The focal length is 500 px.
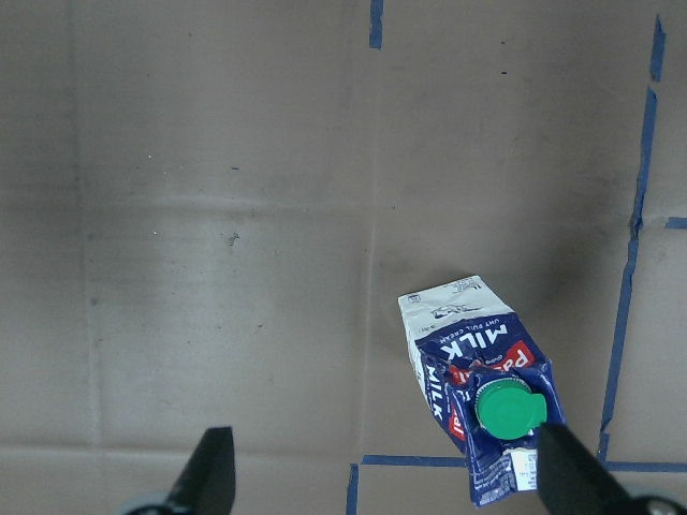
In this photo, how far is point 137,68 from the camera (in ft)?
1.349

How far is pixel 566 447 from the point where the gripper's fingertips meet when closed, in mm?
56

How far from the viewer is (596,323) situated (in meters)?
0.456

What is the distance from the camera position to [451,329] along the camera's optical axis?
1.097ft

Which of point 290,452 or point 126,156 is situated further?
point 290,452

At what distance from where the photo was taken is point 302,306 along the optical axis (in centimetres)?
44.9

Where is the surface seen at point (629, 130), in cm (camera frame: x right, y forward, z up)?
(24.0, 42.5, 10.7)

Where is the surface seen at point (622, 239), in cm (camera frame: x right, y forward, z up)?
(24.3, 44.2, 1.3)

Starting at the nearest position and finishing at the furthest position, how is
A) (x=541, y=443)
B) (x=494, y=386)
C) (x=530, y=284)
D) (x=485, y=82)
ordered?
(x=541, y=443)
(x=494, y=386)
(x=485, y=82)
(x=530, y=284)

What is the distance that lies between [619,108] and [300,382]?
371 mm

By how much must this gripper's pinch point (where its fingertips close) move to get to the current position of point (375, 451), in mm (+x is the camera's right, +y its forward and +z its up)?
(13, 316, -129)

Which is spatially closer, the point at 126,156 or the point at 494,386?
the point at 494,386

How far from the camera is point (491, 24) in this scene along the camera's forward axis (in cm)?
40.9

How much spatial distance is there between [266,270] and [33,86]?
24.8 centimetres

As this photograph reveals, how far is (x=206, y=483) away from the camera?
0.384 ft

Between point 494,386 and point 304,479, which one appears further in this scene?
point 304,479

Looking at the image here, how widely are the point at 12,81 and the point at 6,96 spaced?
13 mm

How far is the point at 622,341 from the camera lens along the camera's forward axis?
45.9cm

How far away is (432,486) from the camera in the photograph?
48.3cm

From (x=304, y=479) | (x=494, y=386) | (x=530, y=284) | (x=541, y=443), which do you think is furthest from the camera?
(x=304, y=479)

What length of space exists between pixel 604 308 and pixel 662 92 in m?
0.193

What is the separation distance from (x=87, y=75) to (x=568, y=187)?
0.420 metres

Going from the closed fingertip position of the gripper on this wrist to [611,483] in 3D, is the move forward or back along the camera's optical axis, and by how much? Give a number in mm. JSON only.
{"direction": "back", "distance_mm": 48}

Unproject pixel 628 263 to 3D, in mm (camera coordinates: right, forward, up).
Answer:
(251, 446, -8)

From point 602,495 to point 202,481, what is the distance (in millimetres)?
91

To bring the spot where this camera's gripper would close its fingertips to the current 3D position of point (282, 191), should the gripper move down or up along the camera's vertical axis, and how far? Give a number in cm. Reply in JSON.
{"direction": "up", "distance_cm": 11.5}

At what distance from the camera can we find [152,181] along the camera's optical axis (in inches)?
16.84
